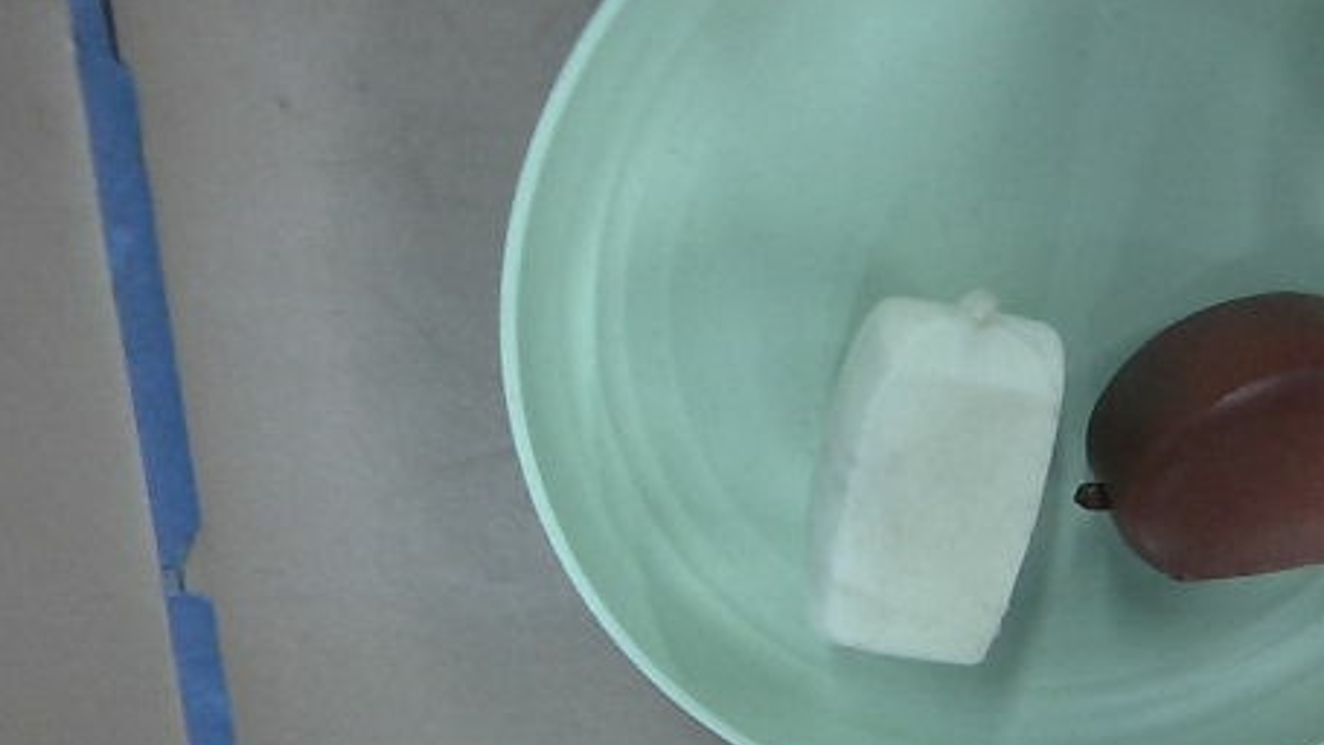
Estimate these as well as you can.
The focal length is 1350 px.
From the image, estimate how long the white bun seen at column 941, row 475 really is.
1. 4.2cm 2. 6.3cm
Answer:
2
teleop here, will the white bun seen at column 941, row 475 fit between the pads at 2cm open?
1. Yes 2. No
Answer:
2
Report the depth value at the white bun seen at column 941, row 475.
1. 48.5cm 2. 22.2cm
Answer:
2
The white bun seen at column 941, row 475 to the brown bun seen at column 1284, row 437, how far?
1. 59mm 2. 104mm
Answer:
1
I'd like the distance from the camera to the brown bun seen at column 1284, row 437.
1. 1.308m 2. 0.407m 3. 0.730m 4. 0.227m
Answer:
4
